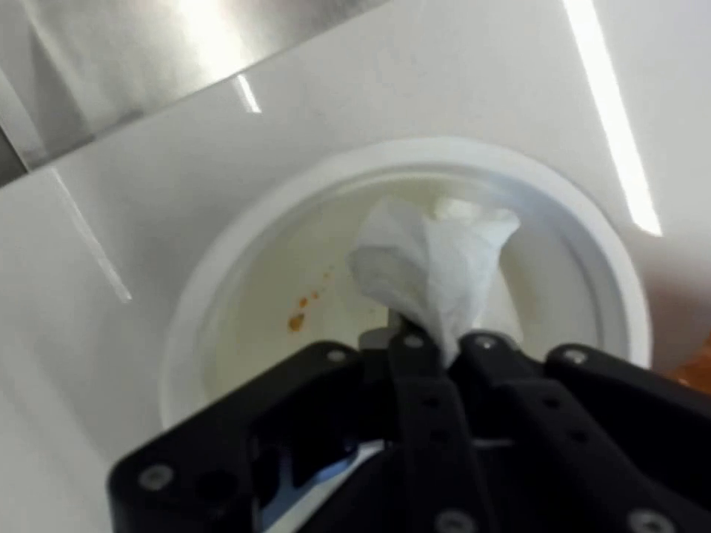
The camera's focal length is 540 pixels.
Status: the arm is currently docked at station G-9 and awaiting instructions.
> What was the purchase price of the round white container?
The photo cannot show its price.
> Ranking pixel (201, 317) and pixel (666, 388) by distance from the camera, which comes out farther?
Pixel (201, 317)
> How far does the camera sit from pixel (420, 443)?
8.5 cm
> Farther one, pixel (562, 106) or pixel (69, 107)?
Pixel (69, 107)
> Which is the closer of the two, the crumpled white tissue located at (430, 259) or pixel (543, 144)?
The crumpled white tissue located at (430, 259)
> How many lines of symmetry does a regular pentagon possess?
Five
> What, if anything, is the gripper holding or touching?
A crumpled white tissue
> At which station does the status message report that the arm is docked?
Station G-9
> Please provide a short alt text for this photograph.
Robot gripper above a round white container
